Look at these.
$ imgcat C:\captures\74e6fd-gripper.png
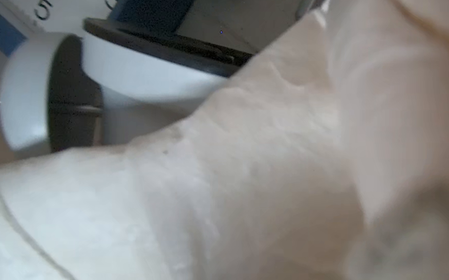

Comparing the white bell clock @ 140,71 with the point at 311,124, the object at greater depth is the white bell clock @ 140,71.
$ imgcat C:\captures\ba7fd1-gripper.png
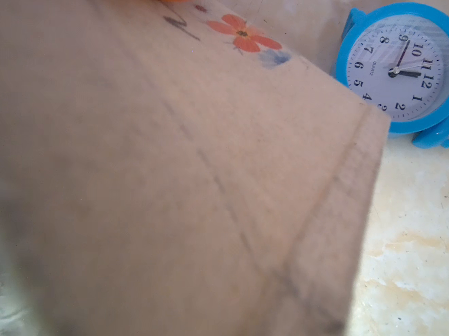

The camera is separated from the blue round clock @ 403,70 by 17cm.
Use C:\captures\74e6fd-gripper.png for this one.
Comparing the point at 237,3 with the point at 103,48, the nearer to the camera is the point at 103,48.
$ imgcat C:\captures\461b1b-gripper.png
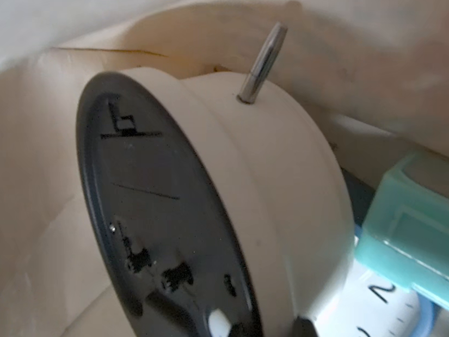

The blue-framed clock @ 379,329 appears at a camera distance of 15cm.
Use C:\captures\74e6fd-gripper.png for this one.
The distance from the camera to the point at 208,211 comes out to 9cm.
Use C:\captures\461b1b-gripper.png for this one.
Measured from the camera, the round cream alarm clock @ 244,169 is 9cm away.
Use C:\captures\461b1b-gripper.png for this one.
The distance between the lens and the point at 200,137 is 9cm.
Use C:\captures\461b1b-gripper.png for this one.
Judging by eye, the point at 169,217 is 11cm from the camera.
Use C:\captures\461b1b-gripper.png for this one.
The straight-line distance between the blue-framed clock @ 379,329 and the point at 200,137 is 12cm.
